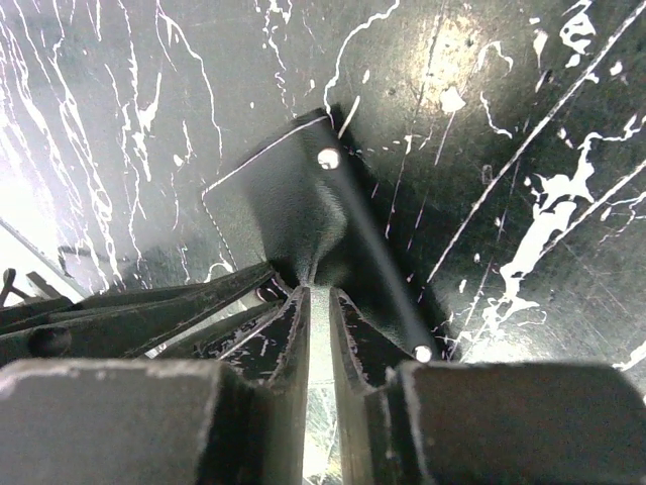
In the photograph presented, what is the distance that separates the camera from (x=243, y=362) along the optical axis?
0.263 feet

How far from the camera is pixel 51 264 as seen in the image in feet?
1.359

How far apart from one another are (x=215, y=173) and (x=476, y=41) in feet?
0.396

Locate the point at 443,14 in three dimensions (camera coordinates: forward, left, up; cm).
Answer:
(9.6, -2.9, 5.7)

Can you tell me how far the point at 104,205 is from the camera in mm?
266

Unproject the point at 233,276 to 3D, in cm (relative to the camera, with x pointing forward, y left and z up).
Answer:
(15.0, 3.5, -1.1)

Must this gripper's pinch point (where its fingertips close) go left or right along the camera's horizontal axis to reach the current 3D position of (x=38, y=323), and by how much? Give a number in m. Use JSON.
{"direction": "left", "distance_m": 0.075}

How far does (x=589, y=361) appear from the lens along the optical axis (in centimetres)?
11.2

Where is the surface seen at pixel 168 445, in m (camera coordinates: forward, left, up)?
(0.034, 0.014, -0.017)

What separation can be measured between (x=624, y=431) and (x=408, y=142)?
97 mm

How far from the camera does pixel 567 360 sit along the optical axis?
0.116 m

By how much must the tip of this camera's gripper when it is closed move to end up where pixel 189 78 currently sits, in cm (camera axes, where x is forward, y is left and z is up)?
(1.1, 5.5, 8.8)

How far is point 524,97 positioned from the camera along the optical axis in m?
0.093

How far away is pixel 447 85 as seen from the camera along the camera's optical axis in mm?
103

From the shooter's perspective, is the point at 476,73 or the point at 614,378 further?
the point at 476,73

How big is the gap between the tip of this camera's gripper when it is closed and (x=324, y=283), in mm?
7

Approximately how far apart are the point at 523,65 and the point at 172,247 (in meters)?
0.202

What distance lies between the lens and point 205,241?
20.8 centimetres

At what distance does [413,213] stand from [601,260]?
0.170 feet

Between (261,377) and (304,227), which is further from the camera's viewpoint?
(304,227)

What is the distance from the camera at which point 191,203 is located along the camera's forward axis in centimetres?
20.1

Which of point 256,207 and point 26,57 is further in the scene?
point 26,57

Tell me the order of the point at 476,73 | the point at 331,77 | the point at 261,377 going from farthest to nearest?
the point at 331,77
the point at 476,73
the point at 261,377

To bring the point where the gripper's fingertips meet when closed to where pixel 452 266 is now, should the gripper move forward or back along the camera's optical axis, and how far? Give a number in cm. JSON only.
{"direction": "back", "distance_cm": 2.4}

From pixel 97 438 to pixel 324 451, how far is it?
22.8 centimetres

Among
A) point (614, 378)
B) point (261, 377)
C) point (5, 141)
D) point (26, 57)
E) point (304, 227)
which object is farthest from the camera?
point (5, 141)

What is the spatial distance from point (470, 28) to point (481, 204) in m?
0.045
